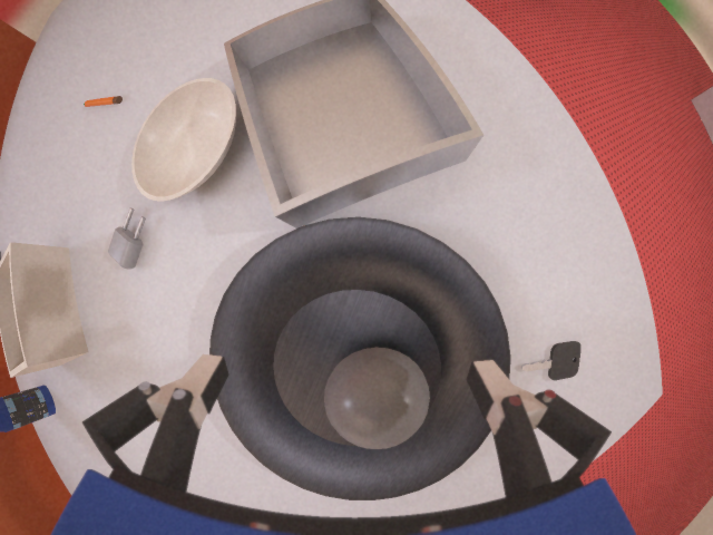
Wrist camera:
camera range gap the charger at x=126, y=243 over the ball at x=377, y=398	2.3 in
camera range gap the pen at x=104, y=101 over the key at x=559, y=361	1.6 in
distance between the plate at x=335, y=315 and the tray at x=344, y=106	5.4 in
